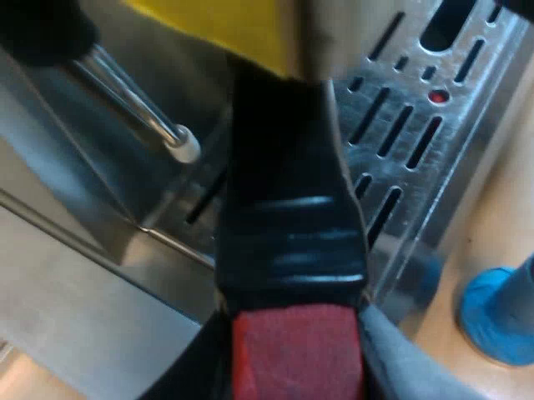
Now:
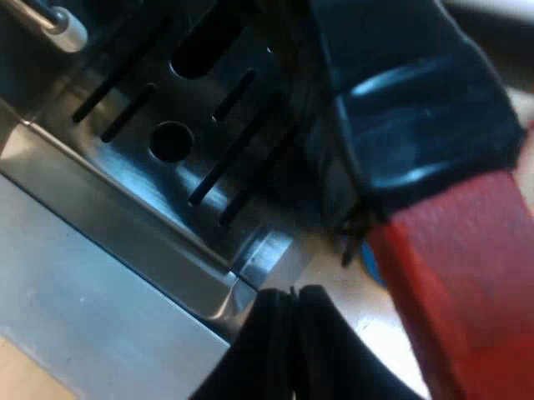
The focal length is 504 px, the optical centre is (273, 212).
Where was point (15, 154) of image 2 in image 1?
[136, 260]
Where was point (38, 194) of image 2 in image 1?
[159, 293]
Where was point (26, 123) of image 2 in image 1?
[145, 230]
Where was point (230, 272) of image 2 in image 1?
hidden
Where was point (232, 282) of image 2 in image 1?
hidden
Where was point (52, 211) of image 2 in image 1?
[172, 307]
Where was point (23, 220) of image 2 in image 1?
[148, 318]
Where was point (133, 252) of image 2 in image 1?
hidden
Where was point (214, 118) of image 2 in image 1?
hidden
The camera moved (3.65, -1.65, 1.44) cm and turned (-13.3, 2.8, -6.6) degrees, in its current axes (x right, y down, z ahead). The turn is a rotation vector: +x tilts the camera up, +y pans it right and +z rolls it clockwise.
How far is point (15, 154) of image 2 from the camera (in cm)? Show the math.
Same point in image 1: (136, 260)
Lens distortion: small
With the camera's turn undone = (136, 260) rotated by (13.3, -2.8, 6.6) degrees = (110, 124)
Shift in x = 110 − 15 = 95 px
Pixels from centre = 110 − 273 = -163 px
Depth = (focal length × move right − pixels from centre × move ahead) / shift = (504 × 3.65 − (-163) × 1.44) / 95 = (1839.6 − (-234.72)) / 95 = 2074.32 / 95 = 21.8 cm
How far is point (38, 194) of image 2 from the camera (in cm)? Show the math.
Same point in image 1: (159, 293)
Lens distortion: small
With the camera's turn undone = (159, 293) rotated by (13.3, -2.8, 6.6) degrees = (132, 161)
Shift in x = 132 − 38 = 94 px
Pixels from centre = 132 − 273 = -141 px
Depth = (focal length × move right − pixels from centre × move ahead) / shift = (504 × 3.65 − (-141) × 1.44) / 94 = (1839.6 − (-203.04)) / 94 = 2042.64 / 94 = 21.7 cm
